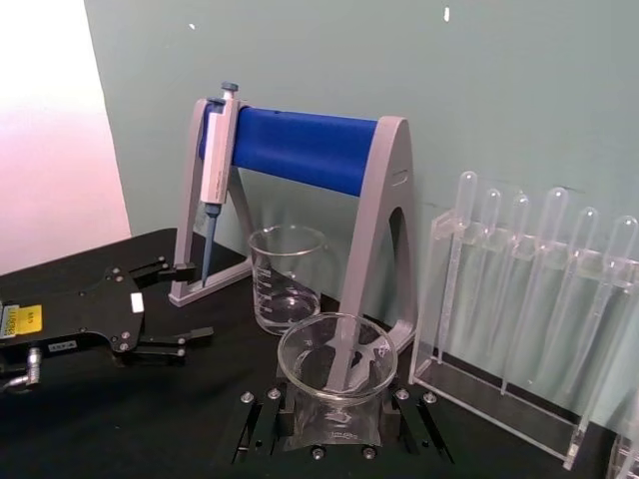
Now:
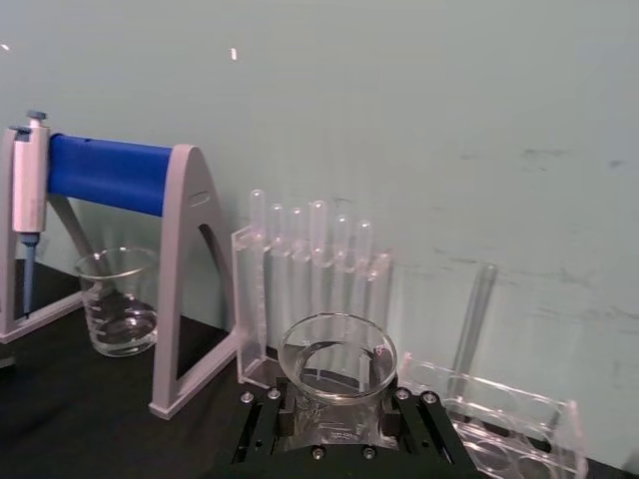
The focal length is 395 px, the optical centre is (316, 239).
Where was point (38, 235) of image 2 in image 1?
[220, 206]
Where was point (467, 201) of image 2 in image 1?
out of view
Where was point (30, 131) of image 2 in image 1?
[224, 102]
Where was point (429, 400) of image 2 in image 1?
on the gripper
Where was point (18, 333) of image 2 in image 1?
[189, 299]
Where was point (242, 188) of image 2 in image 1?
[432, 169]
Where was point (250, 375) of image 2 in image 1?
[420, 376]
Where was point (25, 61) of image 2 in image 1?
[210, 39]
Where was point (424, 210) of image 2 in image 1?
out of view
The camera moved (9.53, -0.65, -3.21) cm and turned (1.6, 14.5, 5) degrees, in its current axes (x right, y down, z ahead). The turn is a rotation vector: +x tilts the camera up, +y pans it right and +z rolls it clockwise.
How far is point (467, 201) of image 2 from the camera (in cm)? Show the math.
Same point in image 1: out of view, so can't triangulate
Depth by eye ≈ 35.0 cm
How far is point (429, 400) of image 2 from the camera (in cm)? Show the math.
Same point in image 1: it moves with the camera, so can't triangulate
Depth by eye ≈ 14.0 cm
